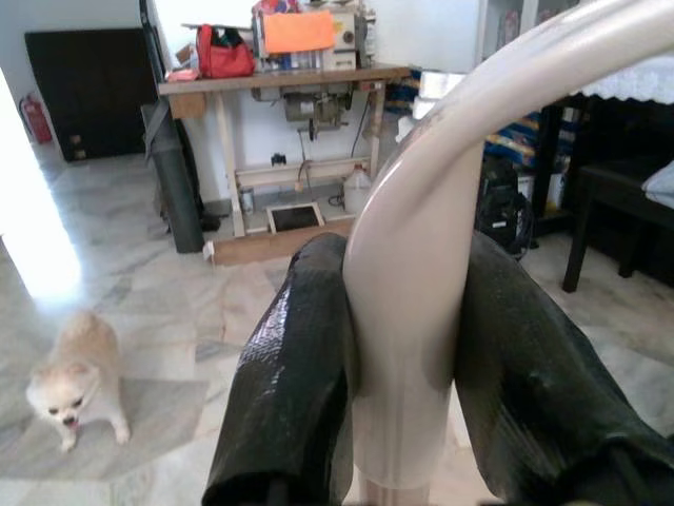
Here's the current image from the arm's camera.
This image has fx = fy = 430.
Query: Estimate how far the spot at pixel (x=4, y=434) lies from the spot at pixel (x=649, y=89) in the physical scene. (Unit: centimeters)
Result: 191.4 cm
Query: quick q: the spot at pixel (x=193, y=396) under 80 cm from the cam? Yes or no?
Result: no
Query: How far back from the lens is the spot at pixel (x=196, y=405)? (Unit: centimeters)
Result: 109.7 cm
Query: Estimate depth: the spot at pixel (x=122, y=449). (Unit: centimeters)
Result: 98.8 cm
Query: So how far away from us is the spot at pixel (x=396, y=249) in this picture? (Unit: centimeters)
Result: 6.3 cm
